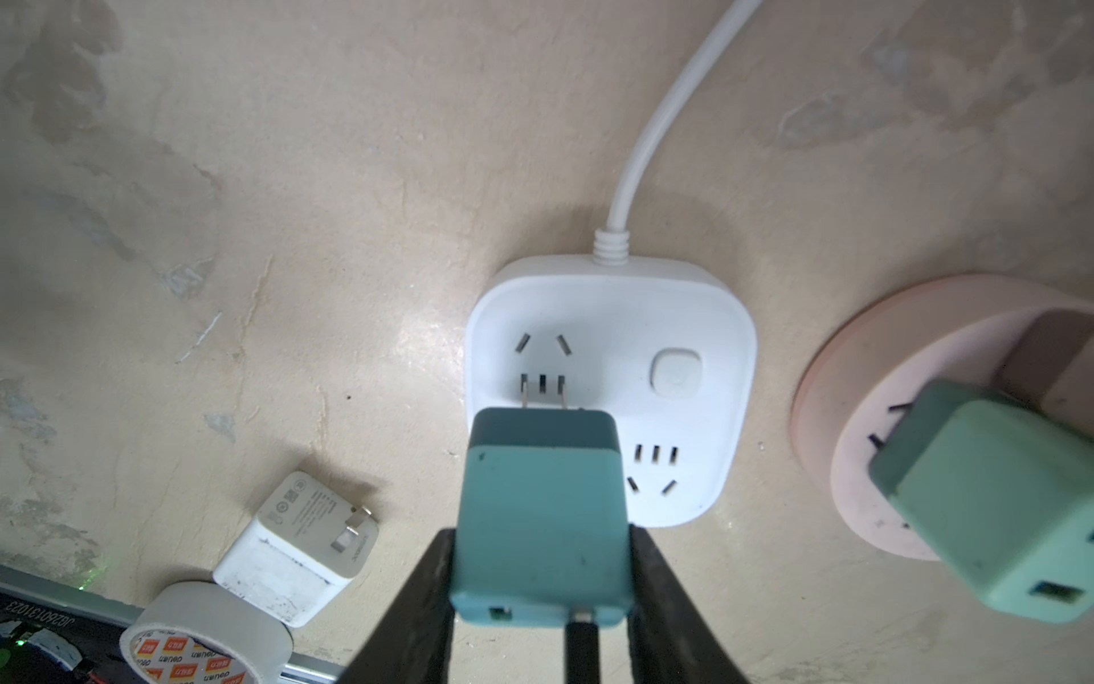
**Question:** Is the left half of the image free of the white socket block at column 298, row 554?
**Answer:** no

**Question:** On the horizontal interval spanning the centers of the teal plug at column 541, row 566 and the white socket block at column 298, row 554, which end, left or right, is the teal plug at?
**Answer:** right

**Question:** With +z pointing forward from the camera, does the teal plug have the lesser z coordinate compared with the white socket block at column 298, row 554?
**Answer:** yes

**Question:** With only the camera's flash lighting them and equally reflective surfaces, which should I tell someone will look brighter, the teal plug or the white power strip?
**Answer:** the teal plug

